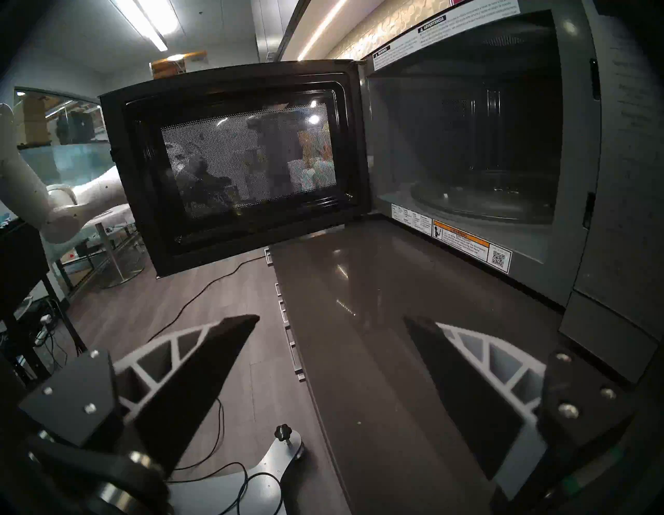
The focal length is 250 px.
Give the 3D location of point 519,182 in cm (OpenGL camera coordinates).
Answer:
(36.7, 13.4, -44.3)

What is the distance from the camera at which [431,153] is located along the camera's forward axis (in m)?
0.525

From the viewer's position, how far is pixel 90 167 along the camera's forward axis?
10.377 ft

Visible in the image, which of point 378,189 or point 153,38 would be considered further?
point 153,38

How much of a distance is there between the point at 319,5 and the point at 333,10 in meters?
0.132

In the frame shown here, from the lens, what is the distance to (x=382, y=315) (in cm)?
25.9

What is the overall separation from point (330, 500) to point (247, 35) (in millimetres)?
5366

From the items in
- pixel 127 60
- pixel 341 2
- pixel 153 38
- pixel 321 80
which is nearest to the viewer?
pixel 321 80

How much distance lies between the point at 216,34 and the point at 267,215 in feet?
15.523

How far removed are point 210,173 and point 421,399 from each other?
16.26 inches

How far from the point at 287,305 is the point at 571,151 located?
31.5 cm

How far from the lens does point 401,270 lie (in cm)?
33.1

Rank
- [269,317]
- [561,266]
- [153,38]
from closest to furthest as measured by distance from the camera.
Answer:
[561,266] → [269,317] → [153,38]

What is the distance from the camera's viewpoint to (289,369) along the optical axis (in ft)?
4.070

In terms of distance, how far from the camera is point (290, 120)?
417mm

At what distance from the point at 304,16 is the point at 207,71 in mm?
725

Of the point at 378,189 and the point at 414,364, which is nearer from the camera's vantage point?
the point at 414,364

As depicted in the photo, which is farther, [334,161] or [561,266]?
[334,161]

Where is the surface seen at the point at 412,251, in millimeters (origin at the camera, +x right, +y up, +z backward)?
(127, 0, -376)

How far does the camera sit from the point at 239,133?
392 millimetres

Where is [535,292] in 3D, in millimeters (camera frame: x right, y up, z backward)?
(224, -44, -244)

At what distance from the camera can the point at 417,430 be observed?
0.151 meters

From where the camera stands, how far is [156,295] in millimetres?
2132
